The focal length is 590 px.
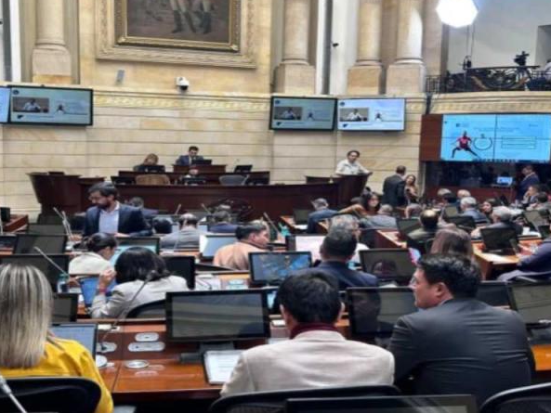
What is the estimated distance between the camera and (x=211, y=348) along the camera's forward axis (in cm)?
319

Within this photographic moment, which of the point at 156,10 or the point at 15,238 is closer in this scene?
the point at 15,238

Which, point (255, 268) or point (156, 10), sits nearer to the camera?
point (255, 268)

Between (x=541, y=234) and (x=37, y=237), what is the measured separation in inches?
228

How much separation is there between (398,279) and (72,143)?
10502 mm

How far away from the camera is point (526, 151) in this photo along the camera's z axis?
13.6 m

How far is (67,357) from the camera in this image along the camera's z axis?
2171 millimetres

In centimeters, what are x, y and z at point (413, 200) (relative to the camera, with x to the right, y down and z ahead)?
(288, -12, 1238)

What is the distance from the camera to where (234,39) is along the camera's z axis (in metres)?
14.8

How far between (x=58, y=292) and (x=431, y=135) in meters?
12.1

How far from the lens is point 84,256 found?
4.81 m

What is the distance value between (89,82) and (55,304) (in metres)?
11.3

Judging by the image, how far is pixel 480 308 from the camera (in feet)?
8.49

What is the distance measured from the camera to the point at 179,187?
11025 mm

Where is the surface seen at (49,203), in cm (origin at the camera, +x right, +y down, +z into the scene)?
(-439, -5, 1138)

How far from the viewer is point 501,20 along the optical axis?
17838 mm

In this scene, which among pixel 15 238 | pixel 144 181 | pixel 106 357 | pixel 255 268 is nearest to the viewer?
pixel 106 357

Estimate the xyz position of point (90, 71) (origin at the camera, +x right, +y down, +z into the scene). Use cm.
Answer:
(-433, -315, 1371)

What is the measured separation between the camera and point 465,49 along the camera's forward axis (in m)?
17.9

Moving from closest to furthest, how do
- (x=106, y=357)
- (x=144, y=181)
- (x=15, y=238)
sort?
(x=106, y=357), (x=15, y=238), (x=144, y=181)

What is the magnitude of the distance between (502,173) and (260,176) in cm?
657

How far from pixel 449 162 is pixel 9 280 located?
1417 centimetres

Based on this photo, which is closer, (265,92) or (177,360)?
(177,360)
